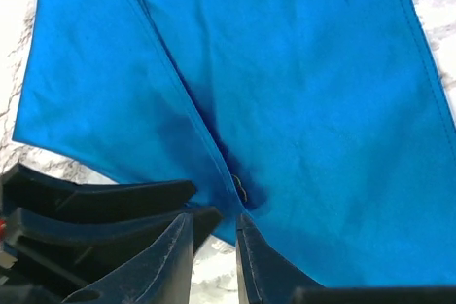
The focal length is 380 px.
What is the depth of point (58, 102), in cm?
31.7
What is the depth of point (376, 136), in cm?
25.3
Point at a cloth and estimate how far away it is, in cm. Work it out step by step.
Pixel: (260, 68)
Edge pixels: (20, 108), (449, 113)
Apparent span = sqrt((449 - 20)^2 + (113 - 108)^2) = 429 px
Actual span: about 32.7 cm
Distance from the camera = focal length * actual span / apparent span = 380 * 32.7 / 429 = 29.0 cm
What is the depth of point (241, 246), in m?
0.11
